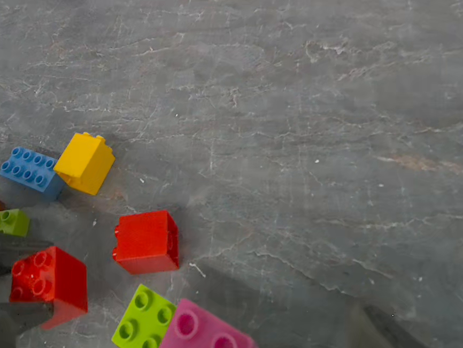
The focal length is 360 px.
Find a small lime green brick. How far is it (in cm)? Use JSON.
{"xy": [10, 221], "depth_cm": 31.4}
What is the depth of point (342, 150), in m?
0.29
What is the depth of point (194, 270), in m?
0.27
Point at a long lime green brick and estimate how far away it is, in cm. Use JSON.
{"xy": [143, 328], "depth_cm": 19.8}
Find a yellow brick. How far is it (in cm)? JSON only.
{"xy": [82, 167], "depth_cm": 31.2}
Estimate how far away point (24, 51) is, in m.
0.50
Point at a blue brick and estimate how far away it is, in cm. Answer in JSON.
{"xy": [28, 169], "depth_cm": 33.7}
